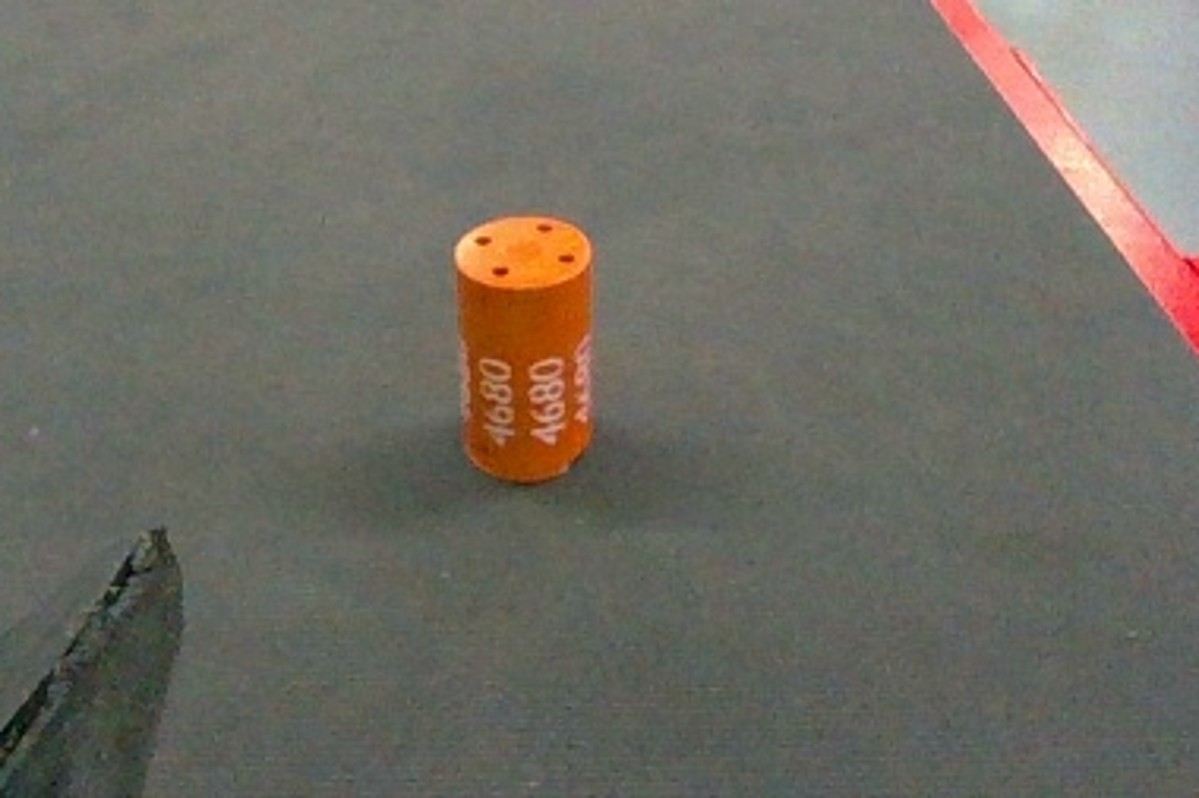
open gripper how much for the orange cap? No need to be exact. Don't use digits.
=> Forty-two millimetres.
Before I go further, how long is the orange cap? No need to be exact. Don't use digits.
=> Ninety-one millimetres.
